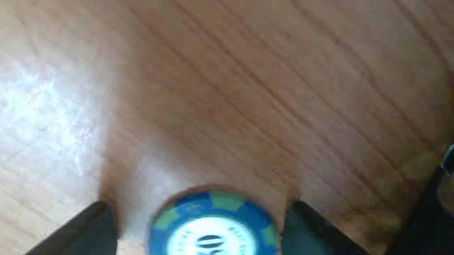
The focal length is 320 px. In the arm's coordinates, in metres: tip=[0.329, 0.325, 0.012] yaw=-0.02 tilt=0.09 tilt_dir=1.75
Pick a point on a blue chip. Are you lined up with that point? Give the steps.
Blue chip: pixel (214, 240)
Where the gripper would land: (198, 217)
Gap right in the image ≈ 0.005 m
Gap up in the image ≈ -0.005 m
Image right, in the arm's axes = (cos(yaw), sin(yaw)) = (cos(-0.02), sin(-0.02)) = (1.000, -0.020)
Image up, in the arm's axes = (-sin(yaw), cos(yaw)) = (0.020, 1.000)
Move = gap right × image right + gap up × image up = 0.005 × (1.000, -0.020) + (-0.005) × (0.020, 1.000) = (0.005, -0.005) m
New position = tip + move = (0.329, 0.325) + (0.005, -0.005) = (0.334, 0.320) m
Distance to move = √(0.005² + (-0.005)²) = 0.007 m
Lined up (within 0.02 m)? 0.007 < 0.02, so yes
